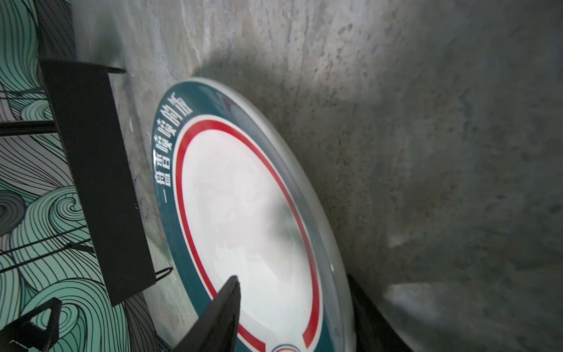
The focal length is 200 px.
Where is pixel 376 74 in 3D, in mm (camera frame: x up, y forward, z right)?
(32, 68, 30)

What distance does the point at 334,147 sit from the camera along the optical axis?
0.277 feet

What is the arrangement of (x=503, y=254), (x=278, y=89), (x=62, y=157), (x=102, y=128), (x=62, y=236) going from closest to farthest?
(x=503, y=254) < (x=278, y=89) < (x=102, y=128) < (x=62, y=236) < (x=62, y=157)

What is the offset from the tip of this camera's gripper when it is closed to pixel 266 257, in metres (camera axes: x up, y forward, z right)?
(0.001, 0.029, -0.013)

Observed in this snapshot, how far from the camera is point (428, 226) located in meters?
0.07

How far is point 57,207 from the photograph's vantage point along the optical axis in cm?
62.8

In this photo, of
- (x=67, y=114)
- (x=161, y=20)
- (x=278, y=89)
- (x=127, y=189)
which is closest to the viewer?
(x=278, y=89)

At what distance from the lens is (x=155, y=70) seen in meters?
0.19

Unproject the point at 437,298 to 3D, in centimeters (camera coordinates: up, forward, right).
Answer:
(-4.2, 7.1, 5.3)

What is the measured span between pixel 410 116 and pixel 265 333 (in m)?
0.16

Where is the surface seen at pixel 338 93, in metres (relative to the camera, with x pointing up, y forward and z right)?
(0.029, 0.078, 0.019)

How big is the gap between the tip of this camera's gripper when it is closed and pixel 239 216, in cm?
5.6

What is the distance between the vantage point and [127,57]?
23.2 cm

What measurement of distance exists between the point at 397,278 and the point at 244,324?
0.14 meters

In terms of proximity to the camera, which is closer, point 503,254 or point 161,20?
point 503,254

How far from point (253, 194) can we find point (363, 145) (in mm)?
67

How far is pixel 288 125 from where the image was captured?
0.321ft

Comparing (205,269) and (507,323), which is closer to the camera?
(507,323)

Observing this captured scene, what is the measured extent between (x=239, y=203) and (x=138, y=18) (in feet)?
0.66

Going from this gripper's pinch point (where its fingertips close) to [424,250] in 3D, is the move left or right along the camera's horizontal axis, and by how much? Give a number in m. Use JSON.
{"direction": "right", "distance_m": 0.049}

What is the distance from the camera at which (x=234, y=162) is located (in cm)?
12.1

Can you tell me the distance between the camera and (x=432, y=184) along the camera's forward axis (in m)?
0.06

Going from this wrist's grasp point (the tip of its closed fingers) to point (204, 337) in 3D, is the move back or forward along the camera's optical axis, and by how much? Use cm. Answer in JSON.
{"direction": "back", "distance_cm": 3.5}

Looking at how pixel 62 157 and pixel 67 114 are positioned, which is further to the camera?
pixel 62 157

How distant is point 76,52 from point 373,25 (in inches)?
29.72

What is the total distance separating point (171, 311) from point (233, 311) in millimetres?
443

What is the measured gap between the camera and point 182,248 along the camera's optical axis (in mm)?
195
